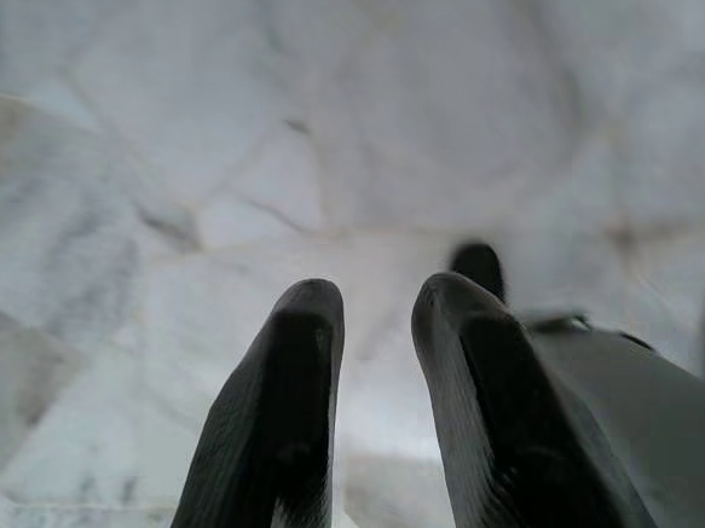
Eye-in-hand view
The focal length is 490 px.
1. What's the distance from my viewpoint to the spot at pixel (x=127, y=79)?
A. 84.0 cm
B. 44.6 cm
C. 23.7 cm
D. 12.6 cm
A
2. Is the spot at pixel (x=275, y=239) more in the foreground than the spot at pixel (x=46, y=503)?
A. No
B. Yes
B
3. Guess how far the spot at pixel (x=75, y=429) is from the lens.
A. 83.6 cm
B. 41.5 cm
A
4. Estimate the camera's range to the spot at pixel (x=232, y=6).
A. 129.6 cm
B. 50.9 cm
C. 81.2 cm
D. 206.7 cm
C
